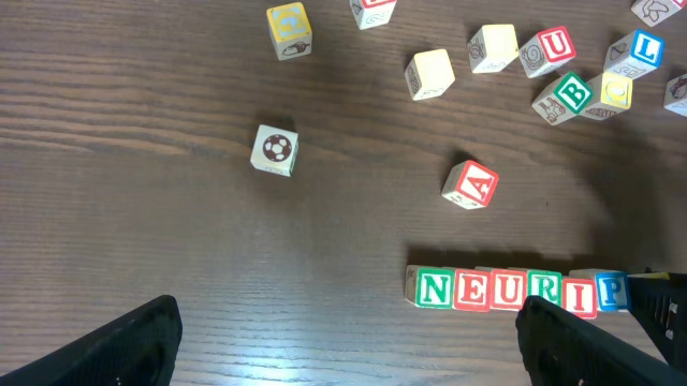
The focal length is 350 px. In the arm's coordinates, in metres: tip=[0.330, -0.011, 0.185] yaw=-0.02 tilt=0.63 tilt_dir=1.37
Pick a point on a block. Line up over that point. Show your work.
Block: at (287, 17)
Spot straight below the gripper: (312, 272)
Error right in the image ≈ -0.027 m
Error up in the image ≈ 0.201 m
Image right, in the arm's axes = (cos(yaw), sin(yaw)) = (cos(-0.02), sin(-0.02)) = (1.000, -0.020)
Image up, in the arm's axes = (-sin(yaw), cos(yaw)) = (0.020, 1.000)
Move = error right · image right + error up · image up = -0.027 · (1.000, -0.020) + 0.201 · (0.020, 1.000) = (-0.023, 0.202) m
Goal = tip + move = (0.330, -0.011) + (-0.023, 0.202) = (0.307, 0.191) m
Distance to move = √((-0.023)² + 0.202²) = 0.203 m
Lined up before the move (within 0.02 m)? 0.203 ≥ 0.02, so no
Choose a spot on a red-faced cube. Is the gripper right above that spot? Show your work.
Red-faced cube: at (578, 287)
Spot straight below the gripper: (312, 272)
Error right in the image ≈ 0.210 m
Error up in the image ≈ -0.011 m
Image right, in the arm's axes = (cos(yaw), sin(yaw)) = (cos(-0.02), sin(-0.02)) = (1.000, -0.020)
Image up, in the arm's axes = (-sin(yaw), cos(yaw)) = (0.020, 1.000)
Move = error right · image right + error up · image up = 0.210 · (1.000, -0.020) + (-0.011) · (0.020, 1.000) = (0.210, -0.015) m
Goal = tip + move = (0.330, -0.011) + (0.210, -0.015) = (0.540, -0.026) m
Distance to move = √(0.210² + (-0.015)²) = 0.211 m
Lined up (within 0.02 m)? 0.211 ≥ 0.02, so no
